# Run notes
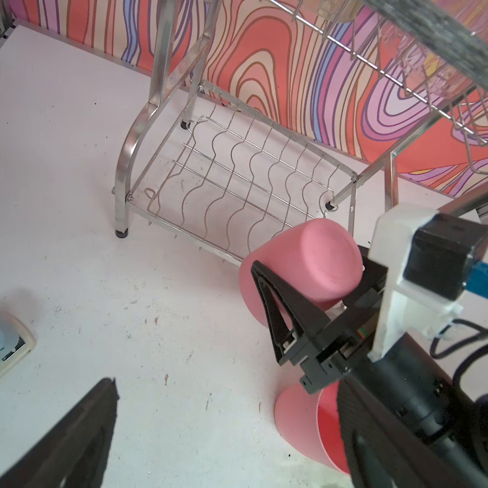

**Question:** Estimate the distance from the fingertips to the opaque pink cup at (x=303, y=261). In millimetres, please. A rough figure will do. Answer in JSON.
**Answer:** {"value_mm": 132}

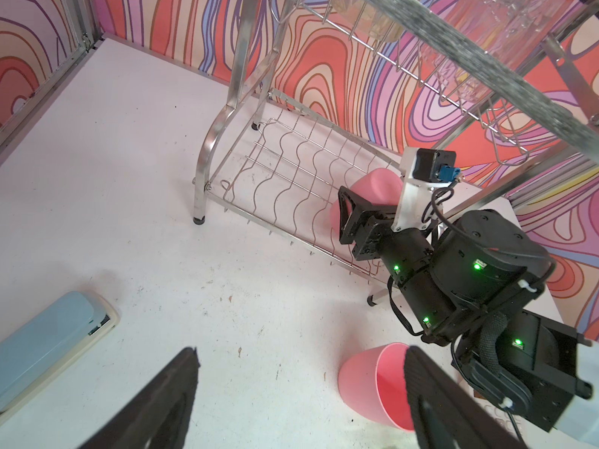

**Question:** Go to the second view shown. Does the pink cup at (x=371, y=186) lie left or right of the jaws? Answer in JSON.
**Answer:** {"value": "right"}

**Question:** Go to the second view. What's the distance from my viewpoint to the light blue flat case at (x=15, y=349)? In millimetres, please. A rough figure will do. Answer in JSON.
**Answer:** {"value_mm": 208}

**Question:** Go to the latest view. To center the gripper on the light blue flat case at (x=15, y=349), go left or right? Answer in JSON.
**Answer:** {"value": "left"}

